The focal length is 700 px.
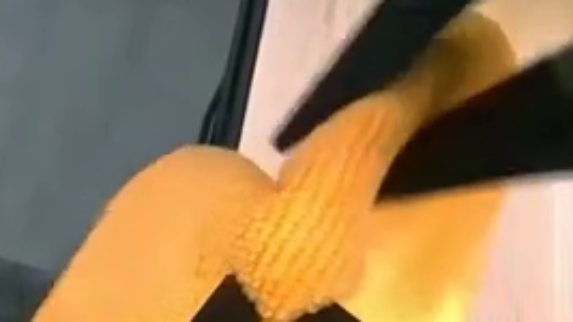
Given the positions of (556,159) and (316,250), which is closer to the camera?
(316,250)

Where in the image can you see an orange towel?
[338,168]

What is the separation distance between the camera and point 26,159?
5.696ft

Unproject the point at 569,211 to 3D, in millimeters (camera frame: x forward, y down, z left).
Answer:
(358, 25, -137)

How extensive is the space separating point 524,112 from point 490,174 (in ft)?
0.04

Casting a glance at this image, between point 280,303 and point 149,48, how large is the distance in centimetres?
173.1

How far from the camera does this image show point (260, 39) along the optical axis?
483 millimetres

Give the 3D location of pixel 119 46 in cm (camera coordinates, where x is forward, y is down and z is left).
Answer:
(180.3, -30.2, 44.3)

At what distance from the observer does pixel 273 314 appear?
90 millimetres

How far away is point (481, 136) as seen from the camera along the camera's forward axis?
0.14m

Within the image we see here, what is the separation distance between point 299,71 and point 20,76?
1633mm

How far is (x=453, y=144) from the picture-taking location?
0.14 meters

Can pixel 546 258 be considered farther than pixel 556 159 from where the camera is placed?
Yes

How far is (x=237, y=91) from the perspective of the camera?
1.536 ft

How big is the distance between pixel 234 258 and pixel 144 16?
70.77 inches

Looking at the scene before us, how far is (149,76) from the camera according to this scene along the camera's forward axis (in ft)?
5.61

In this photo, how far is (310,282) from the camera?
3.89 inches
